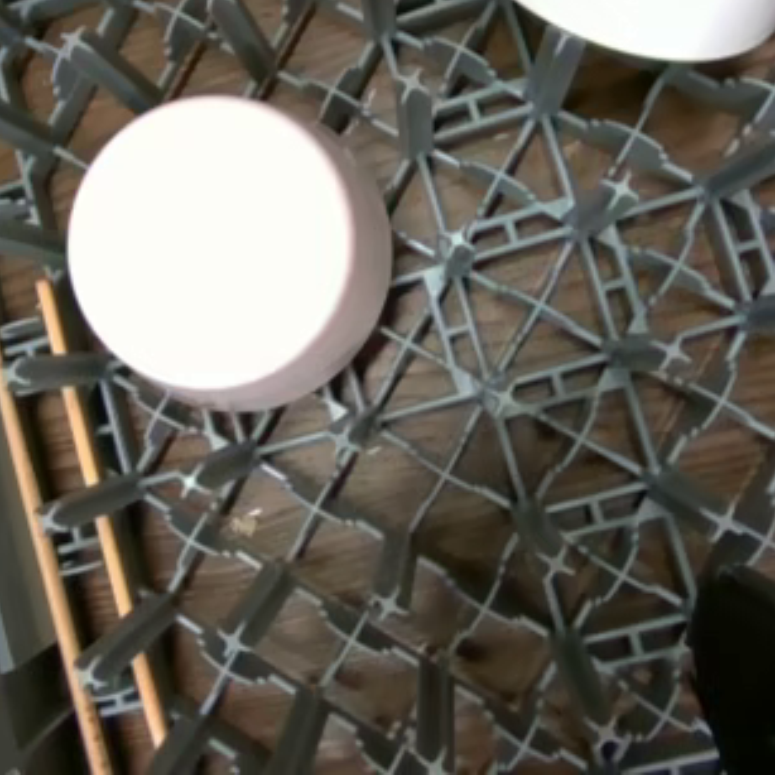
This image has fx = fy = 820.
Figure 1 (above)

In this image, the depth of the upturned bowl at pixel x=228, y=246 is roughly 26.7 cm.
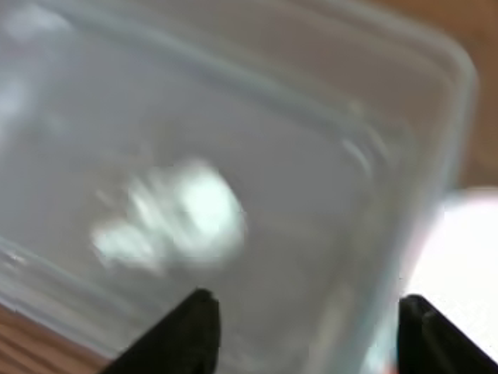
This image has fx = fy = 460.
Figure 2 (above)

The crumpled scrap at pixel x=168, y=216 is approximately 6.2 cm in width.
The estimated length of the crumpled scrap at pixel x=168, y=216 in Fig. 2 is 8.7 cm.
